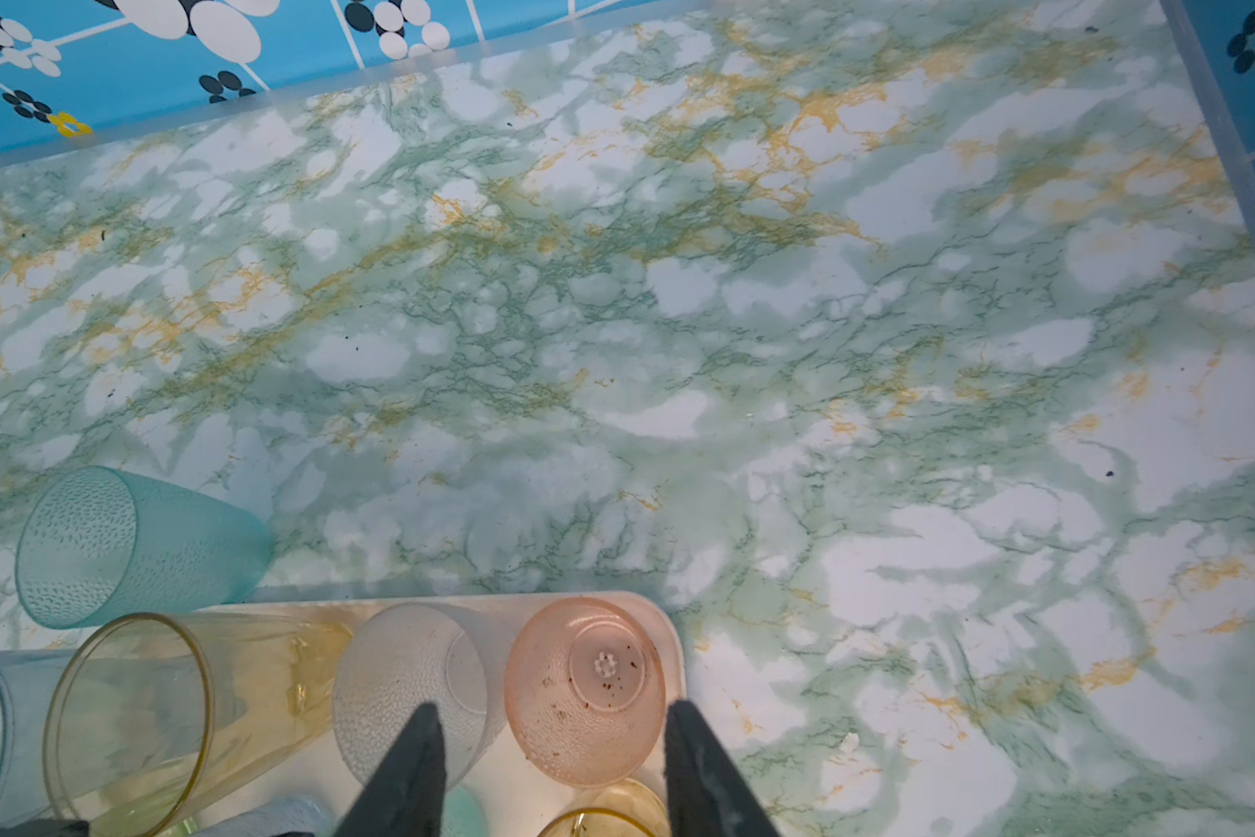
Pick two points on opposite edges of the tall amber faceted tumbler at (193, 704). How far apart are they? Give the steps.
Actual size ≈ 8.2 cm
Opposite edges: (141, 614), (239, 785)
Apparent size = sqrt((239 - 141)^2 + (785 - 614)^2) = 197 px
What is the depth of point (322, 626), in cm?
33.9
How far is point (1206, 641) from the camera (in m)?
0.267
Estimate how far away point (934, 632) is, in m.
0.294
